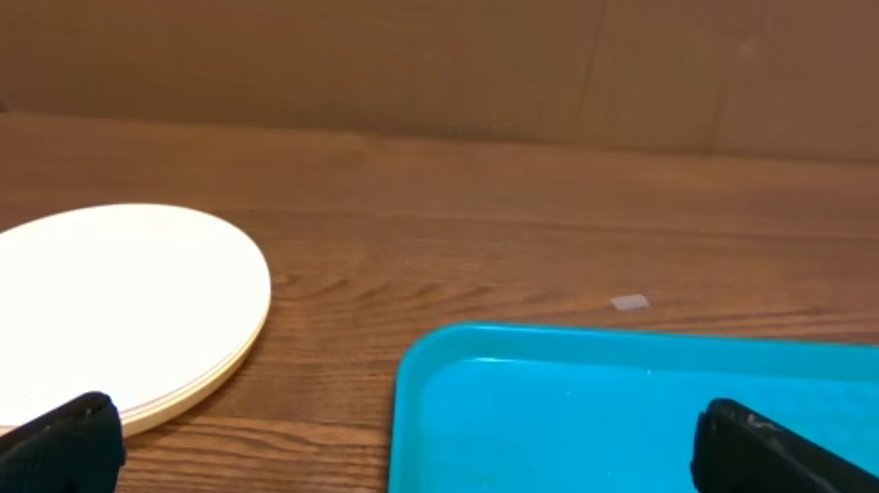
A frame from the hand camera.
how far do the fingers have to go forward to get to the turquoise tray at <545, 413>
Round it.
16 centimeters

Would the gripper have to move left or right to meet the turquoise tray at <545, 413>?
right

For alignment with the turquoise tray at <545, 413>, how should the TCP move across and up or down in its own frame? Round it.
right: 7 centimeters / down: 16 centimeters

